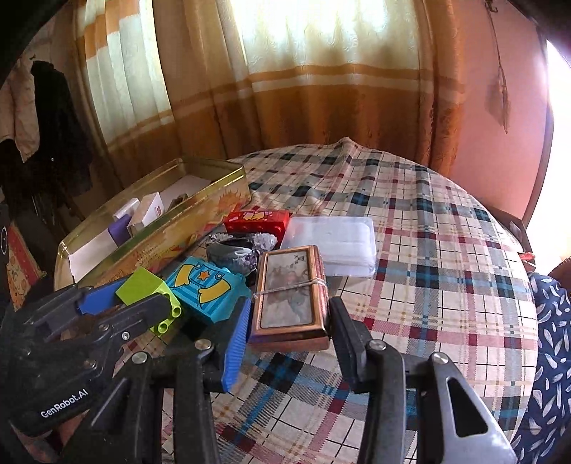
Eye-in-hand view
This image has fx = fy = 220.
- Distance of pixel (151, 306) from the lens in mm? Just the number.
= 108
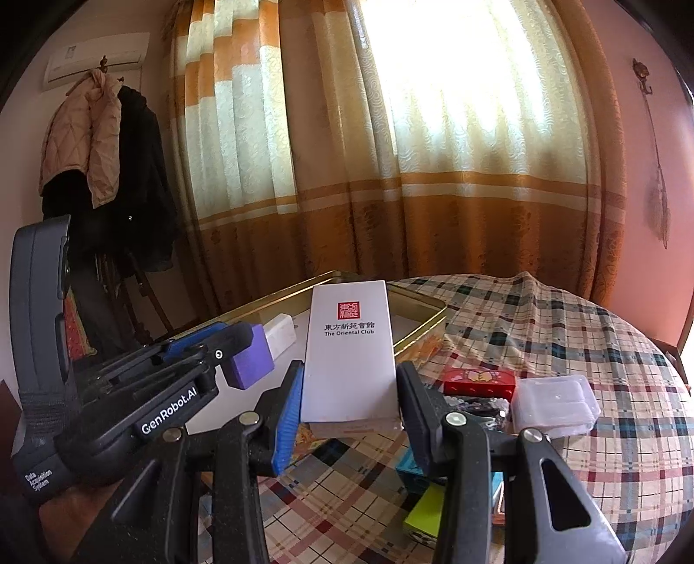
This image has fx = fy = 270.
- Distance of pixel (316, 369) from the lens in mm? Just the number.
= 111
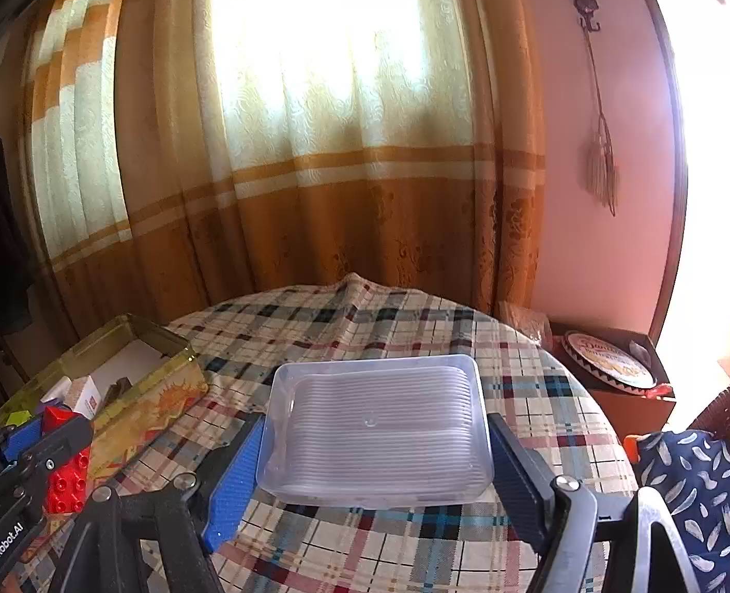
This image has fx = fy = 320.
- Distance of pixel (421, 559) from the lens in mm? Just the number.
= 115
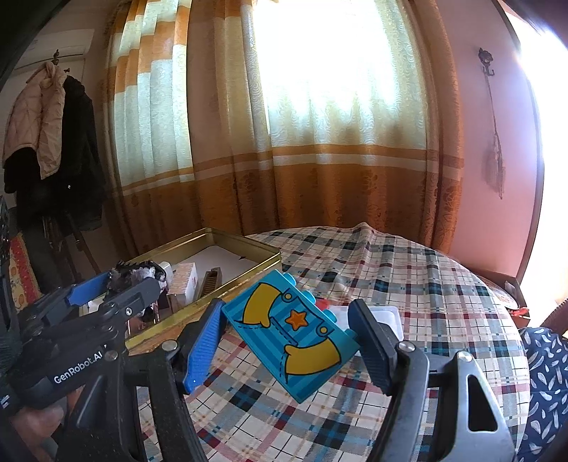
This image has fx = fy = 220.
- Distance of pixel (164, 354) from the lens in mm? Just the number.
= 65
